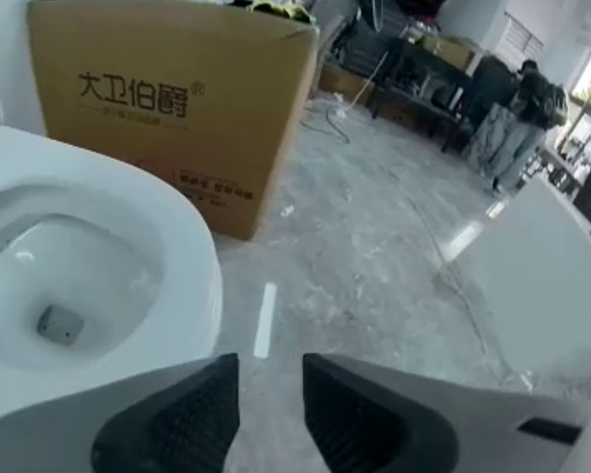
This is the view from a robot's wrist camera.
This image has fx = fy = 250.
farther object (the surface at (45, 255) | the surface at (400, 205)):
The surface at (400, 205).
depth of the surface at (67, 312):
0.38 m.
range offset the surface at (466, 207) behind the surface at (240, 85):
1.35 m.
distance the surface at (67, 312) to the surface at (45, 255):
0.13 m.
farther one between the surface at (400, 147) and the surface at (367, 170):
The surface at (400, 147).
